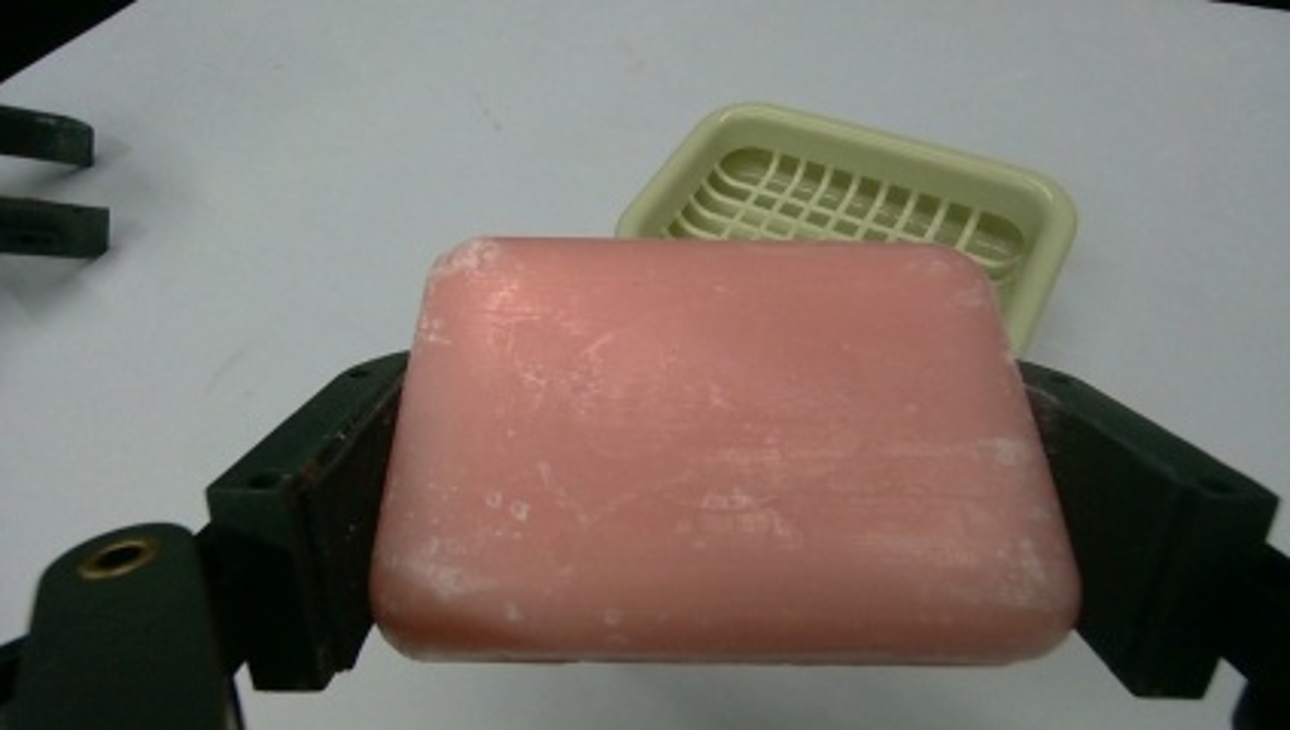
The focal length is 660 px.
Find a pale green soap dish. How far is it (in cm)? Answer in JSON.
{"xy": [777, 174], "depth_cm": 23.8}
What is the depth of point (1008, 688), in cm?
15.4
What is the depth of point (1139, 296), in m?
0.20
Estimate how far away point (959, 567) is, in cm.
6.6
